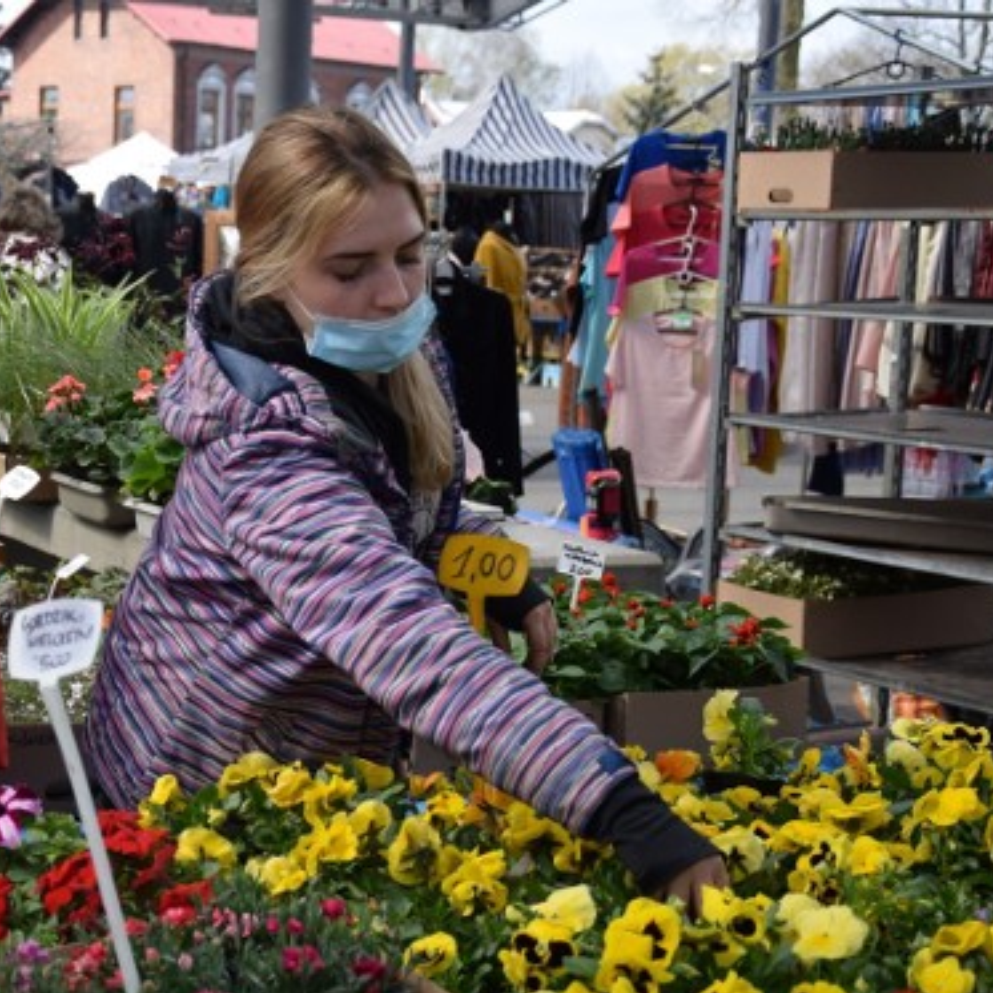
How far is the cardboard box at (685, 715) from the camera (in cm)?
334.0
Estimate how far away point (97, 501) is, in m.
5.416
